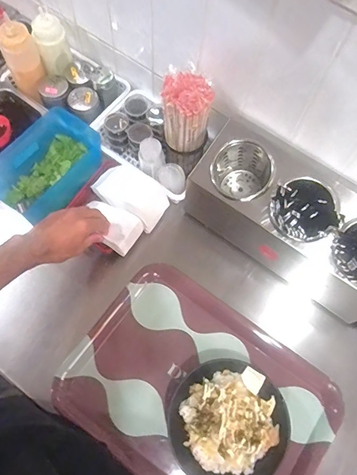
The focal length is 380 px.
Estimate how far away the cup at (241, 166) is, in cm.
70.5
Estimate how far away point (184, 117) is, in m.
0.64
